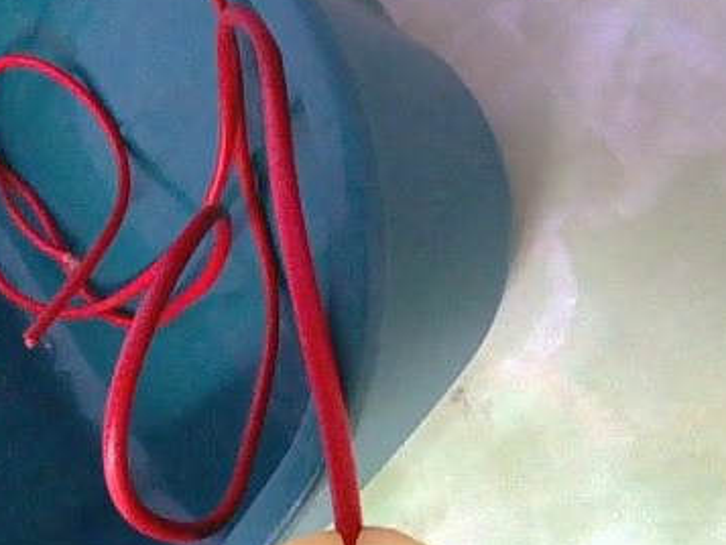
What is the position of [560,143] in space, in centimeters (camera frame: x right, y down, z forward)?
(3.5, -2.3, 14.2)

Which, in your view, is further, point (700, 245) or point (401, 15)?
point (401, 15)

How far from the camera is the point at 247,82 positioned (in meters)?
0.182

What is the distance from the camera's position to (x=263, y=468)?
0.615ft

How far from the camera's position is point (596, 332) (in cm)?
14.1

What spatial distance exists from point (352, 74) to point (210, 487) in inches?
5.54

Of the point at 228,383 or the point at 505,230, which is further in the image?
the point at 228,383

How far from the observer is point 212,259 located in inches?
7.47

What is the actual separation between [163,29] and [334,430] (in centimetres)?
14.3

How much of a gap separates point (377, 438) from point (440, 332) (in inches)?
0.74

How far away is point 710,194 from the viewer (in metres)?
0.128

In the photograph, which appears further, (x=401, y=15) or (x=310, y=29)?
(x=401, y=15)

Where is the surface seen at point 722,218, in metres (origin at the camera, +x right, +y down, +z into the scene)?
(0.057, -0.009, 0.127)

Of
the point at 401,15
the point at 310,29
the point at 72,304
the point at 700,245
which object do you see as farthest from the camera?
the point at 72,304

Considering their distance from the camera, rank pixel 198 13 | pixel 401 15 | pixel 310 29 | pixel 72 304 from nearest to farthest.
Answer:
pixel 310 29 → pixel 401 15 → pixel 198 13 → pixel 72 304

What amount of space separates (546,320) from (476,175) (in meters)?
0.033

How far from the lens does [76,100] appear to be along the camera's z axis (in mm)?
221

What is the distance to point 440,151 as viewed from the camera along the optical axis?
4.50 inches

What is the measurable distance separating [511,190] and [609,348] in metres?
0.034

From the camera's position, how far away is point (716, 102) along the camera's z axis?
126 millimetres

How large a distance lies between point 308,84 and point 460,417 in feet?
0.293

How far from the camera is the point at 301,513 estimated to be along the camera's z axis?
10.3 cm

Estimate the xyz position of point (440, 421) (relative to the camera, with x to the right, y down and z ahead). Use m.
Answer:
(0.016, 0.030, 0.163)
